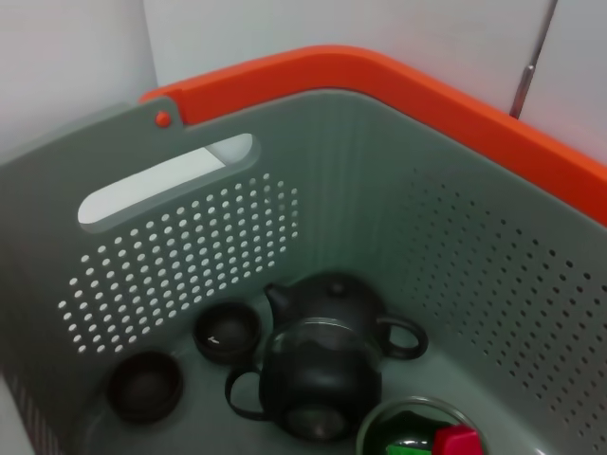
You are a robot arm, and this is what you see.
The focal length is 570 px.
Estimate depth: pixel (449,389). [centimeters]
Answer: Looks like 40 cm.
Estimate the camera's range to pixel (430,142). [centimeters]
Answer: 33 cm or so.
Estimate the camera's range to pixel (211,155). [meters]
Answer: Its depth is about 0.41 m.
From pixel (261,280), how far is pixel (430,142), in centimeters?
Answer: About 16 cm.
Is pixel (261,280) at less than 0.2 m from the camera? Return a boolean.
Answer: False
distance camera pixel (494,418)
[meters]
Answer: 0.39 m, roughly.
